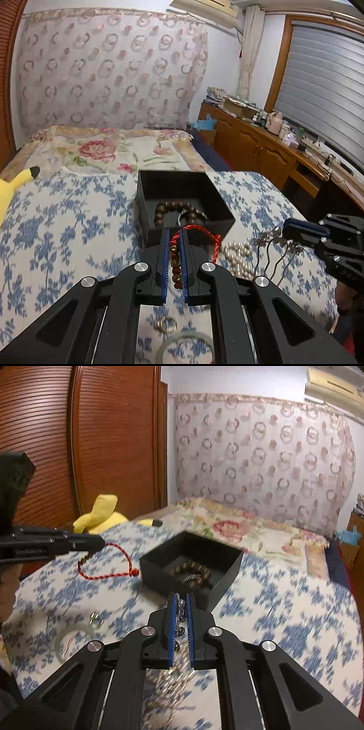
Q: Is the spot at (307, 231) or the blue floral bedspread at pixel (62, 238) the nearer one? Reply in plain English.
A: Of the spot at (307, 231) and the blue floral bedspread at pixel (62, 238), nearest the camera position is the spot at (307, 231).
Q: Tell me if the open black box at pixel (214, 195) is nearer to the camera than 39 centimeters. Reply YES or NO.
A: YES
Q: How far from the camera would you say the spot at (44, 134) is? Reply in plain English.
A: The picture puts the spot at (44, 134) at a depth of 90.6 centimeters.
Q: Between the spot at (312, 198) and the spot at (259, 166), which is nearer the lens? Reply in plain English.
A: The nearer to the camera, of the spot at (259, 166) and the spot at (312, 198), is the spot at (312, 198).
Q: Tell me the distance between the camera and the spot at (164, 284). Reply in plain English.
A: The estimated depth of the spot at (164, 284) from the camera is 7.1 centimeters.
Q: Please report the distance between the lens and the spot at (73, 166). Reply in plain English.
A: In this image, the depth of the spot at (73, 166) is roughly 77.8 centimeters.
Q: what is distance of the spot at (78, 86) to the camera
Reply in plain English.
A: From the viewpoint of this photo, the spot at (78, 86) is 143.1 centimeters away.
